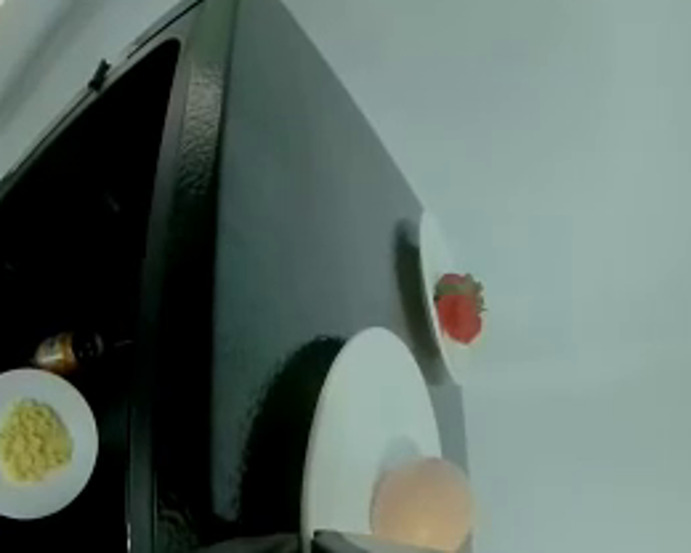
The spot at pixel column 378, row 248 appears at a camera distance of 24cm.
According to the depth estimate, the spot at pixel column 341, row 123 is 23cm from the camera.
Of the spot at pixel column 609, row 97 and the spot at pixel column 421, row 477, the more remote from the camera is the spot at pixel column 609, row 97.
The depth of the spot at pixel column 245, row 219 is 12cm.
